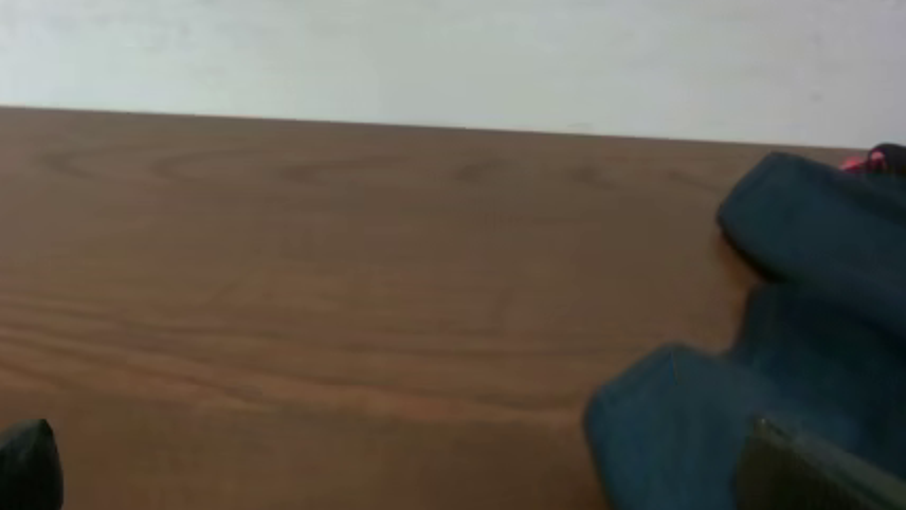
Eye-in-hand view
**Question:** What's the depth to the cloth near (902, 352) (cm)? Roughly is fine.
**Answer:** 32cm.

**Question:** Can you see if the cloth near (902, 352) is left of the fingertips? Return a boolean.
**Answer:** False

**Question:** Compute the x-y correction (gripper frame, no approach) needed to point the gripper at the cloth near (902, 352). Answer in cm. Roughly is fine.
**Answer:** 24cm right, 12cm down.

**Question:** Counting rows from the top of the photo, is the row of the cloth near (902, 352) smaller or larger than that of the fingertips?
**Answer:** Smaller.

